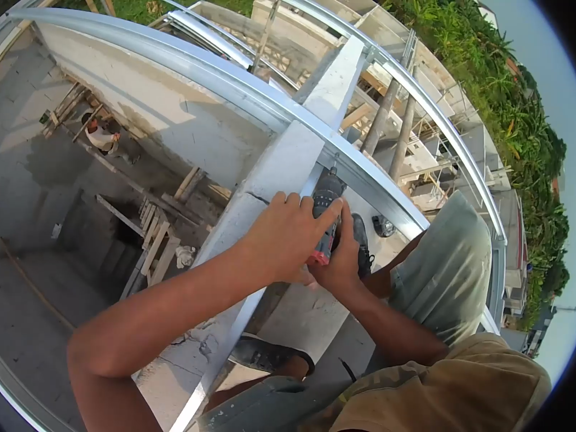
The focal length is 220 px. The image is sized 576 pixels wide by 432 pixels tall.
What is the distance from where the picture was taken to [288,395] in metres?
0.27

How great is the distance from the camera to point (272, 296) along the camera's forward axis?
2.085ft

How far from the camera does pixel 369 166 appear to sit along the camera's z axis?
1.435 feet

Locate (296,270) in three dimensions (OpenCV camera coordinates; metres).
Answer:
(0.010, 0.064, 0.253)

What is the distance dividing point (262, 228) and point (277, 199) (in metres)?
0.06

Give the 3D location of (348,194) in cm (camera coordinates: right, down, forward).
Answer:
(19.5, -7.0, 69.7)

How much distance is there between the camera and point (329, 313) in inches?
25.60

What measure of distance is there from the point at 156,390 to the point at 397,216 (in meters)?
0.63

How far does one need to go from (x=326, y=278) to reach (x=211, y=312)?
0.19 meters

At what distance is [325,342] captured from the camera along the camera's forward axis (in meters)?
0.64

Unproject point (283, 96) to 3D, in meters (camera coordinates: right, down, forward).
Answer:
(-0.005, -0.232, 0.387)

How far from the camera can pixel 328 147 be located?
471mm

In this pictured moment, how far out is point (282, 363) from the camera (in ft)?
1.58

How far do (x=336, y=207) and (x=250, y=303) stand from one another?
0.20m

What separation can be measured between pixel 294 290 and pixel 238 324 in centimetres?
31.0

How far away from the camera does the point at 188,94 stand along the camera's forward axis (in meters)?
0.69

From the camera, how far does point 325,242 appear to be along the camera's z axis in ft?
1.01

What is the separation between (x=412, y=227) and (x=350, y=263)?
356mm
